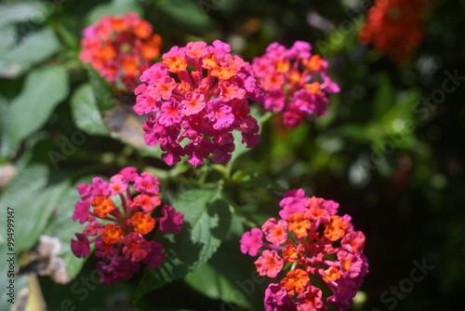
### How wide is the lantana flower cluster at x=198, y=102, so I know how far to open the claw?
3.4 centimetres

